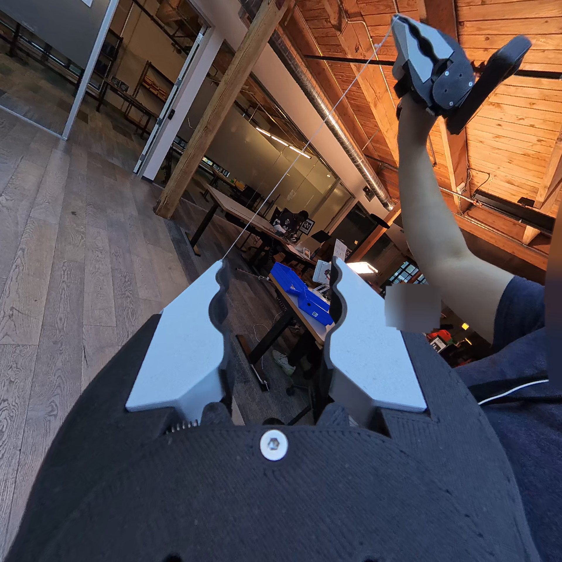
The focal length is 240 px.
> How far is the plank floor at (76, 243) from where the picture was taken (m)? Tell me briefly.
1.81 meters from the camera.
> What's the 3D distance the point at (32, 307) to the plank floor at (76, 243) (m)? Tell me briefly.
0.76 meters or so.
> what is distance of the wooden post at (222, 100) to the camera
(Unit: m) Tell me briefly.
Roughly 2.72 meters.
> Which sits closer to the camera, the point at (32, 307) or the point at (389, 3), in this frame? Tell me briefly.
Pretty sure it's the point at (32, 307).
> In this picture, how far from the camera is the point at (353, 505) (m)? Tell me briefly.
I'd say 0.04 meters.
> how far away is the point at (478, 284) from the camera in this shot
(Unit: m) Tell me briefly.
0.40 meters, roughly.
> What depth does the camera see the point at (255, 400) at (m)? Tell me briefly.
I'd estimate 1.71 meters.
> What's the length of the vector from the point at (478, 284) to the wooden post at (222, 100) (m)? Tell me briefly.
Roughly 3.28 meters.
